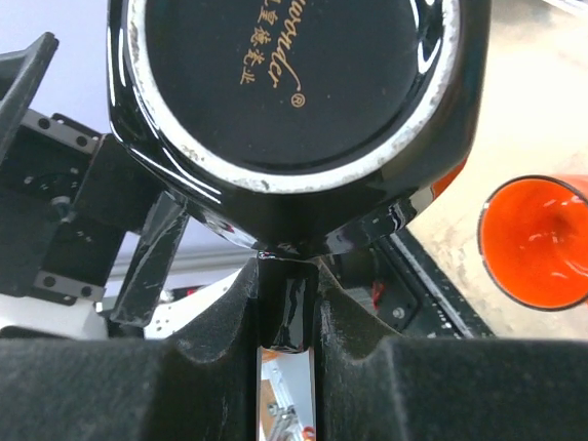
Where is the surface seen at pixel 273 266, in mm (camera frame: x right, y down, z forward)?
(-6, 13, 112)

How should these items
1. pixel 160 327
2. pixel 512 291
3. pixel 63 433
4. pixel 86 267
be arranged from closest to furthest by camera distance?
1. pixel 63 433
2. pixel 86 267
3. pixel 512 291
4. pixel 160 327

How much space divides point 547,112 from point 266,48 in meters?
0.333

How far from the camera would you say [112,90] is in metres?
0.088

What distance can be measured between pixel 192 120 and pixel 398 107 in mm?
44

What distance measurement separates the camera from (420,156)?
3.51 inches

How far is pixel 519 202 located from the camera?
0.963 ft

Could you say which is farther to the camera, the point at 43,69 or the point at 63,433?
the point at 43,69

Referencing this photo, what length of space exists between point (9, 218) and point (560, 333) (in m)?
0.405

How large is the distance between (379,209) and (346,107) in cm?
2.5

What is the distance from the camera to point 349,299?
0.100m

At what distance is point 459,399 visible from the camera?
32 millimetres

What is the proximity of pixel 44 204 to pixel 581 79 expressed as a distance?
15.04 inches

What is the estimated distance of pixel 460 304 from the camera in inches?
17.17

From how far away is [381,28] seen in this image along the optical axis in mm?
88

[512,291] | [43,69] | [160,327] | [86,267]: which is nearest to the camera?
[43,69]

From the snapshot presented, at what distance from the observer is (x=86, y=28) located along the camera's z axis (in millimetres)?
509

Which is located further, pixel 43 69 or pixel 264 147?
pixel 43 69

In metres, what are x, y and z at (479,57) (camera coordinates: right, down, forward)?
(0.041, -0.036, 0.089)

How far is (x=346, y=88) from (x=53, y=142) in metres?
0.196

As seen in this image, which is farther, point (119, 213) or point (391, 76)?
point (119, 213)

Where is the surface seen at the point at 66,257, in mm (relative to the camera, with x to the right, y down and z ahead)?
(-131, 22, 229)

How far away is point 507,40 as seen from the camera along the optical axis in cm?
36.2
